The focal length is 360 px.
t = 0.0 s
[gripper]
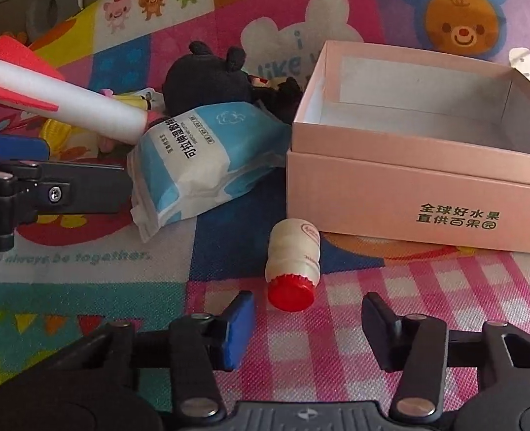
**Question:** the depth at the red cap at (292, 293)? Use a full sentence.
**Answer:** The range from the camera to the red cap at (292, 293) is 0.16 metres.

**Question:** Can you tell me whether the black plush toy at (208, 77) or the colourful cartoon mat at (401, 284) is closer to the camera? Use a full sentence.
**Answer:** Between the black plush toy at (208, 77) and the colourful cartoon mat at (401, 284), the lens is nearest to the colourful cartoon mat.

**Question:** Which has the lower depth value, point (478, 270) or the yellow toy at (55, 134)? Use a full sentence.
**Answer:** Weighing point (478, 270) against the yellow toy at (55, 134) for camera distance, the nearer is point (478, 270).

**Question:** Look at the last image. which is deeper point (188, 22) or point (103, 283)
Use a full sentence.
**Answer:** Seen from the camera, of point (188, 22) and point (103, 283) the further one is point (188, 22).

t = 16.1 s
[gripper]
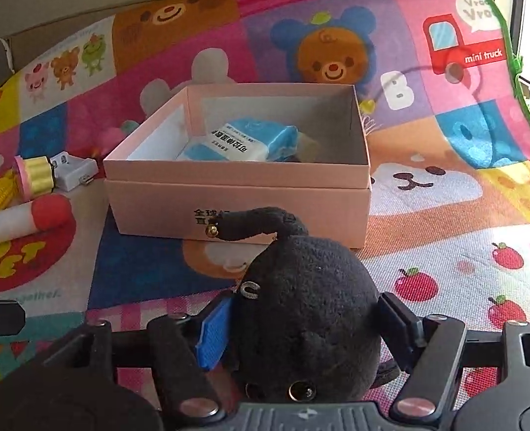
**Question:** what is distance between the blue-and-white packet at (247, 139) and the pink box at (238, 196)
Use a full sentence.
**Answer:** The Euclidean distance from the blue-and-white packet at (247, 139) to the pink box at (238, 196) measures 0.09 metres.

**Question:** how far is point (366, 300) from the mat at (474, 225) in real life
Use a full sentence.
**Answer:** From the mat at (474, 225) to point (366, 300) it is 0.22 metres.

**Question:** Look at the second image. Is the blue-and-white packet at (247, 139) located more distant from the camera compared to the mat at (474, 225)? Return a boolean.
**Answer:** true

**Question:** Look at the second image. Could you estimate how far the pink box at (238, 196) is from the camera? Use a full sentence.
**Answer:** The pink box at (238, 196) lies at roughly 0.25 metres from the camera.

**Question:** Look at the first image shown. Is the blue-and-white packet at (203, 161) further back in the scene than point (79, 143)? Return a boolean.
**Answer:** false

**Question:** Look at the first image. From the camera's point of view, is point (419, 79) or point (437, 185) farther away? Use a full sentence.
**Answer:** Of point (437, 185) and point (419, 79), the more distant from the viewpoint is point (419, 79).

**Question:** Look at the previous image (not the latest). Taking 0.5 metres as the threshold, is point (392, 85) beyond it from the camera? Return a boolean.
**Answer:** false

